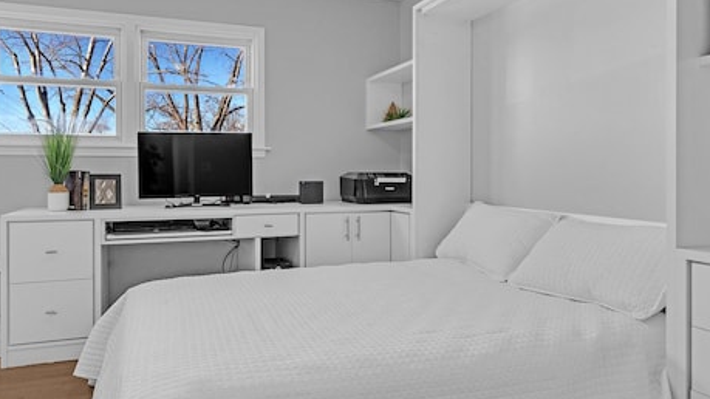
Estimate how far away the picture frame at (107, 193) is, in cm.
335.9
